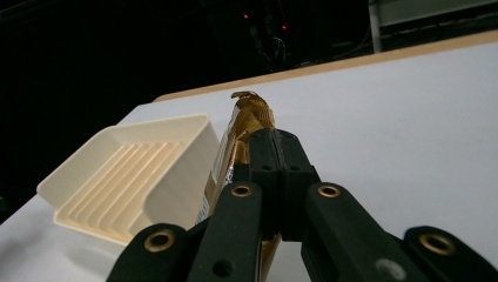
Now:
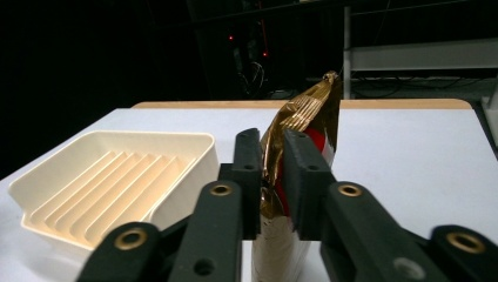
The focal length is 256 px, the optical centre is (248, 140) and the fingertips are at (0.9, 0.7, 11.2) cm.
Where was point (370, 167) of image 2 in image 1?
[390, 124]
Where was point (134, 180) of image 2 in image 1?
[144, 169]
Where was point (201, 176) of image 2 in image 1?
[198, 156]
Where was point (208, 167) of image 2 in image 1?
[205, 146]
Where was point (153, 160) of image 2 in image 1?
[160, 147]
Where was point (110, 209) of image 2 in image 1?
[121, 198]
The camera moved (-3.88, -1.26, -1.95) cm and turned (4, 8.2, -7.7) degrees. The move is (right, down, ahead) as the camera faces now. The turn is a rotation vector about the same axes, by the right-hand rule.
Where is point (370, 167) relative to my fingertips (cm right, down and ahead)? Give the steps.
Same point in image 1: (390, 124)
Lens distortion: small
With the camera's turn undone = (390, 124) rotated by (-4, -8.2, 7.7) degrees = (345, 158)
Disparity in x = 345 - 370 = -25 px
Pixels from centre = 345 - 248 = 97 px
Depth = (focal length * move right - pixels from centre * move ahead) / disparity = (256 * (-3.88) - 97 * (-1.95)) / (-25) = (-993.28 - (-189.15)) / (-25) = -804.13 / (-25) = 32.2 cm
Right of the camera = (x - centre x) * depth / focal length = (370 - 248) * 32.2 / 256 = 15.3 cm
Down from the camera = (y - centre y) * depth / focal length = (167 - 140) * 32.2 / 256 = 3.4 cm
Offset = (right, down, depth) - fingertips = (15.3, 3.4, 32.2) - (0.9, 0.7, 11.2) = (14.4, 2.7, 21.0) cm
Between the fingers? no
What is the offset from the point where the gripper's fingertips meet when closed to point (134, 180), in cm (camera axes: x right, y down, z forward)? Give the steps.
Same point in image 1: (144, 169)
Lens distortion: small
With the camera's turn undone = (144, 169) rotated by (-4, -8.2, 7.7) degrees = (93, 172)
Disparity in x = 93 - 134 = -41 px
Pixels from centre = 93 - 248 = -155 px
Depth = (focal length * move right - pixels from centre * move ahead) / disparity = (256 * (-3.88) - (-155) * (-1.95)) / (-41) = (-993.28 - 302.25) / (-41) = -1295.53 / (-41) = 31.6 cm
Right of the camera = (x - centre x) * depth / focal length = (134 - 248) * 31.6 / 256 = -14.1 cm
Down from the camera = (y - centre y) * depth / focal length = (180 - 140) * 31.6 / 256 = 4.9 cm
Offset = (right, down, depth) - fingertips = (-14.1, 4.9, 31.6) - (0.9, 0.7, 11.2) = (-15.0, 4.2, 20.4) cm
Between the fingers? no
